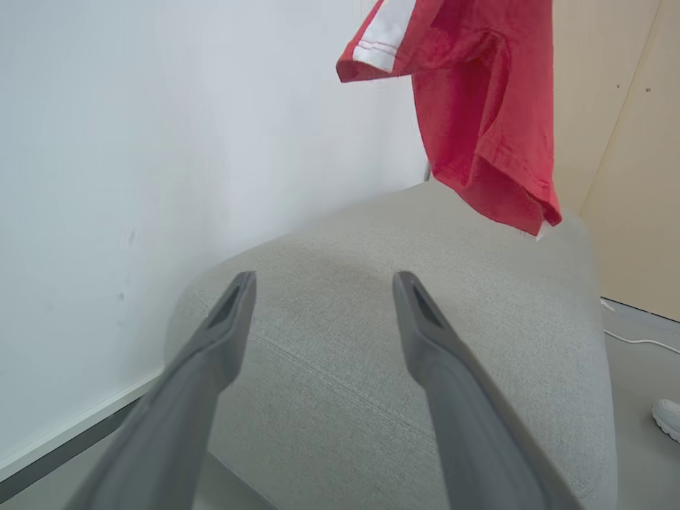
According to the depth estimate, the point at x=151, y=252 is 53.9cm from the camera.
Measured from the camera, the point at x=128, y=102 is 44.6cm away.
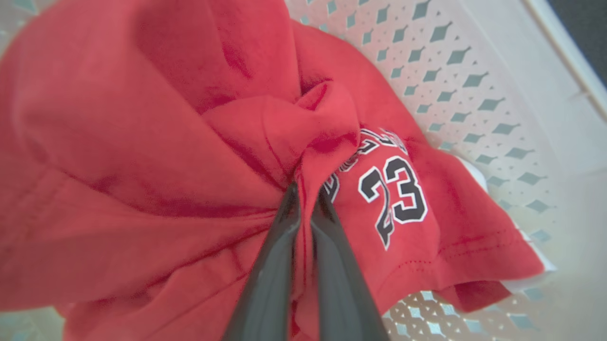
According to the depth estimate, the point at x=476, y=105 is 10.2cm from the camera.
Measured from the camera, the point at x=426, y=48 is 10.3cm away.
